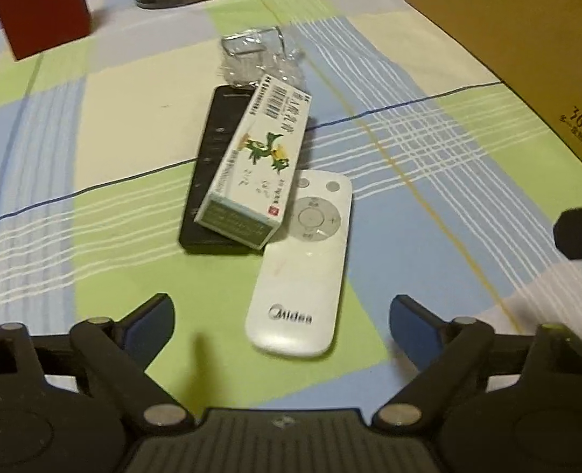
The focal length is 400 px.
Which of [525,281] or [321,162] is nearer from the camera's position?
[525,281]

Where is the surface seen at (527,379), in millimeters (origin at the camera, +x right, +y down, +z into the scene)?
(46, 29, 66)

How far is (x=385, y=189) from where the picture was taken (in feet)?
0.81

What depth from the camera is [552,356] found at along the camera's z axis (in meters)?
0.08

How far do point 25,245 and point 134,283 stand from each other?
91mm

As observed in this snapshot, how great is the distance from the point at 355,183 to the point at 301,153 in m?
0.04

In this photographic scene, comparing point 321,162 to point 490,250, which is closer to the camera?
point 490,250

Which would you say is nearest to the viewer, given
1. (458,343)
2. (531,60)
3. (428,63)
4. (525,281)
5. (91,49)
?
(458,343)

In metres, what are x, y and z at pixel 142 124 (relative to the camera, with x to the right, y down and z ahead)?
(-0.117, -0.086, 0.292)

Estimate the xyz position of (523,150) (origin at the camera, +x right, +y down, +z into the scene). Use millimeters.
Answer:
(180, -63, 268)

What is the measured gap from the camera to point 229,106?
280 mm

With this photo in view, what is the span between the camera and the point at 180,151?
27.1cm

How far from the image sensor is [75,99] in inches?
12.54

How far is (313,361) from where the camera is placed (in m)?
0.18

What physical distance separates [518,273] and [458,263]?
0.04 m

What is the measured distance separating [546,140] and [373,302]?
21.4 centimetres

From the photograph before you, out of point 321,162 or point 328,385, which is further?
point 321,162

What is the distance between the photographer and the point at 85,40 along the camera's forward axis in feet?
1.29

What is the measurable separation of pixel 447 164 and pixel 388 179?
48 millimetres

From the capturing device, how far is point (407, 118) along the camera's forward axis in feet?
0.95

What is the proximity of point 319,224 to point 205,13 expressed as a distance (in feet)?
1.13

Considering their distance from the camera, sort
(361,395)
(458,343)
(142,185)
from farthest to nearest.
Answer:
(142,185)
(361,395)
(458,343)

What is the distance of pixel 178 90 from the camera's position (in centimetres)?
31.7
